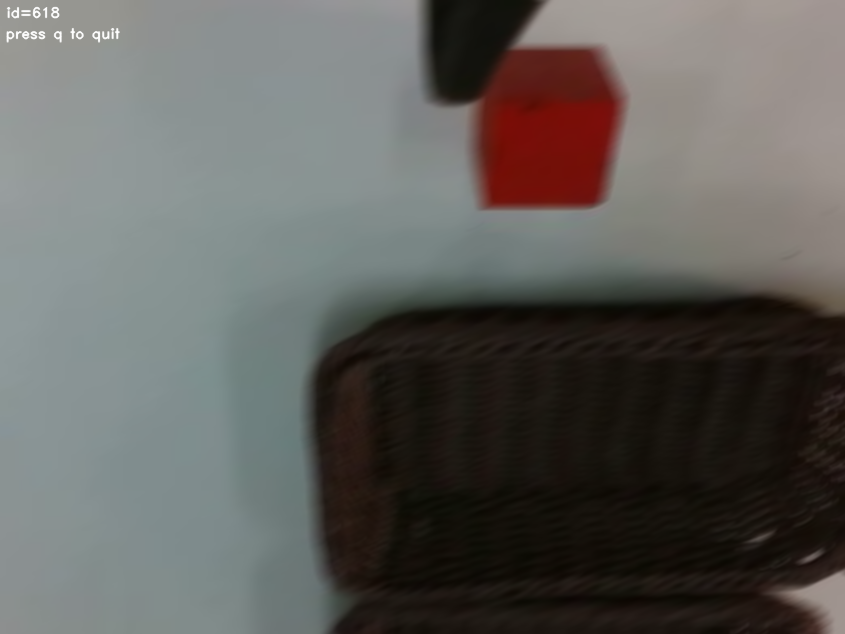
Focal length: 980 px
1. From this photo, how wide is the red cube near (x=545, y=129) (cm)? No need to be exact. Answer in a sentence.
For the red cube near (x=545, y=129), the width is 6 cm.
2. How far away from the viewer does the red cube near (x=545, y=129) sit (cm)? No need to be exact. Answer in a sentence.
Seen from the camera, the red cube near (x=545, y=129) lies at a depth of 38 cm.
